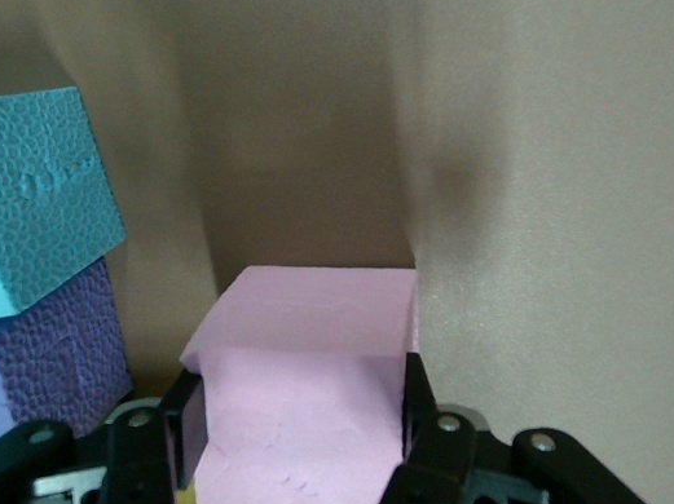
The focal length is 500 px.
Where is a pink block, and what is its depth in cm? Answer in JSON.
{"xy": [299, 349], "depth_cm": 12.6}
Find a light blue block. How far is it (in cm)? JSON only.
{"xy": [20, 211], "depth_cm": 14.4}
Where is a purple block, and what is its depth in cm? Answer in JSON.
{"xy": [48, 362], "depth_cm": 16.3}
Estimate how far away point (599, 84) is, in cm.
15.3
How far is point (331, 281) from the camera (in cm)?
16.8
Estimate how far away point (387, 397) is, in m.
0.12
